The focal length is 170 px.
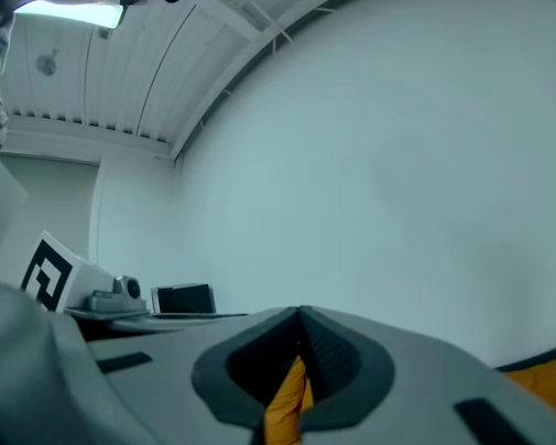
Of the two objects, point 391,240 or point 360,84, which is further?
point 360,84

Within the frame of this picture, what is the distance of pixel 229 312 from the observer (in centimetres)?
106.9

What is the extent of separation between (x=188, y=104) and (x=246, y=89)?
87.0 cm

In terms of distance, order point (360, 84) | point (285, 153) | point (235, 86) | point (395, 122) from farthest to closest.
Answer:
point (235, 86)
point (285, 153)
point (360, 84)
point (395, 122)

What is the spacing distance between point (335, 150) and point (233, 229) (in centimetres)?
75.0

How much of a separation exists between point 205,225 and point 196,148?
3.159ft

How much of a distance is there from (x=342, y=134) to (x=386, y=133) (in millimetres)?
176

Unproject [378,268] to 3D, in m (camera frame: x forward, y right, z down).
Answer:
(0.475, 0.327, 0.153)

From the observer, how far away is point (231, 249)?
1062 millimetres

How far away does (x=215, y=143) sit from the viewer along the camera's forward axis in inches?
54.01

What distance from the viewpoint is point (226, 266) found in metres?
1.103

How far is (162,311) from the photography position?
972 mm

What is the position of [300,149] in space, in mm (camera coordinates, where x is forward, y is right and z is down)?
(734, 98, -344)

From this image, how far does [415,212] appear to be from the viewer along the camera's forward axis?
0.406m

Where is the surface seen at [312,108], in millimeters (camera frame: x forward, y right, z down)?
(699, 152, -554)

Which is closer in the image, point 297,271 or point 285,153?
point 297,271

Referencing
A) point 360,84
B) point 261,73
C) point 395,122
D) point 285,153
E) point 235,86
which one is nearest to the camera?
point 395,122

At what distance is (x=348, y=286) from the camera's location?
539 mm

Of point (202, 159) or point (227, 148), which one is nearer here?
point (227, 148)

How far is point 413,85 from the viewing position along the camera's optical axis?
385 mm

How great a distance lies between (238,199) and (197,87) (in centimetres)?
140.3

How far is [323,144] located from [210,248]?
42.94 inches

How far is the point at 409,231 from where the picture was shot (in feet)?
1.368
